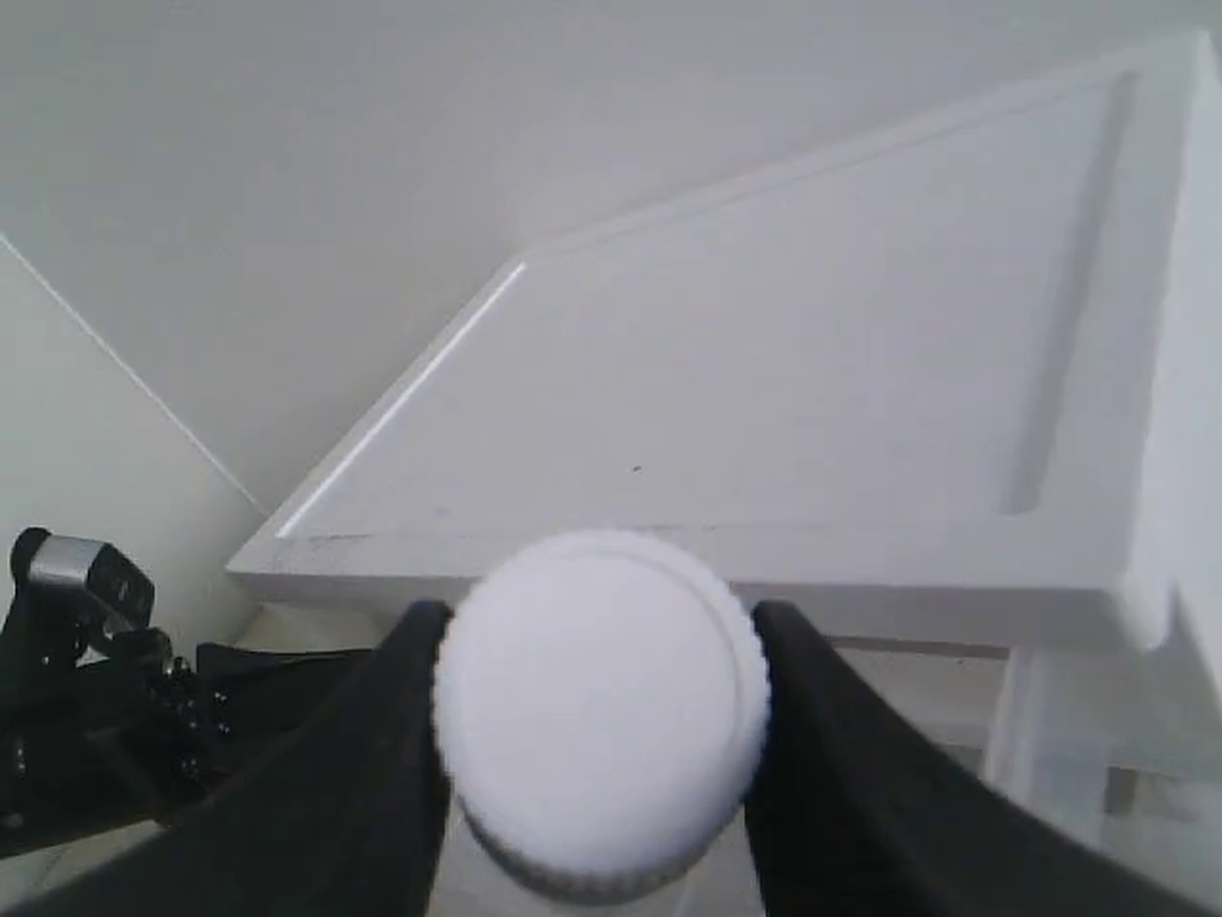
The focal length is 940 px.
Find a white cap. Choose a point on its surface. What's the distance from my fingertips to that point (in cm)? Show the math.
Where the fingertips would meet: at (604, 665), depth ≈ 12.0 cm
White cap: at (600, 707), depth ≈ 9.6 cm
Forward = object depth − fingertip depth = 9.6 − 12.0 = -2.4 cm
Right of the fingertips ≈ 0.0 cm
Down from the fingertips ≈ -0.2 cm
Straight-line distance = √(forward² + right² + down²) = √((-2.4)² + 0.0² + (-0.2)²) = 2.4 cm
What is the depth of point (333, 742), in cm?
8.4
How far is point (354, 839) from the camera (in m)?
0.07
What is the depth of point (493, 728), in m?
0.09
